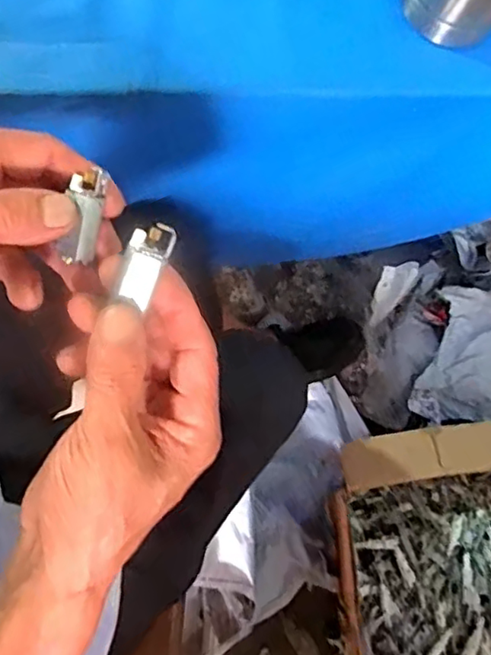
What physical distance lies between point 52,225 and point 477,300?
2.543ft

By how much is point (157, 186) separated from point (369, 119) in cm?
19.5

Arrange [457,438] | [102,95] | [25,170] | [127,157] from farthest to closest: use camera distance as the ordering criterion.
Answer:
1. [457,438]
2. [127,157]
3. [102,95]
4. [25,170]

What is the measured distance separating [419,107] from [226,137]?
0.504 feet

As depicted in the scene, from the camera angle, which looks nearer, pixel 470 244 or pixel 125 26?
pixel 125 26

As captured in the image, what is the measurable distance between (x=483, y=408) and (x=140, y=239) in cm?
76.3

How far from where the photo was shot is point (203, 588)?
0.852m

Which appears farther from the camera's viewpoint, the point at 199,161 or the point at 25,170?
the point at 199,161

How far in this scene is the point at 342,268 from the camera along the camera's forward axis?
104.7 centimetres

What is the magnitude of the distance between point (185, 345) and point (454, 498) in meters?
0.828

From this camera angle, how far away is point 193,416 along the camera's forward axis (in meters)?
0.288

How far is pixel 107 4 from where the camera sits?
0.417 meters

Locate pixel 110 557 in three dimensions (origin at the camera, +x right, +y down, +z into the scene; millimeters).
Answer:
(-60, 99, 270)

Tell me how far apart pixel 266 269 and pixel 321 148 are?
0.555 m

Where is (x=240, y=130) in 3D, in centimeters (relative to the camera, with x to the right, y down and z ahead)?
(-0.4, -15.9, 46.3)

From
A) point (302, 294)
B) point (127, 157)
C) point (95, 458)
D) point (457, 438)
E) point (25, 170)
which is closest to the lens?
point (95, 458)

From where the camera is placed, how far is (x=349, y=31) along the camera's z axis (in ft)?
1.440

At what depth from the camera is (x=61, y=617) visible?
0.902ft

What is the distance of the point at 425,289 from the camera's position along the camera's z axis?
0.975m

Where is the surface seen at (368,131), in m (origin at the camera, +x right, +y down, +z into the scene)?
(0.102, -0.165, 0.487)

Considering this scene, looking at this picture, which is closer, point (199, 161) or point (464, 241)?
point (199, 161)

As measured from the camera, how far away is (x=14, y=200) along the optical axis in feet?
0.869

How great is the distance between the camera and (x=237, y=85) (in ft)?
1.368
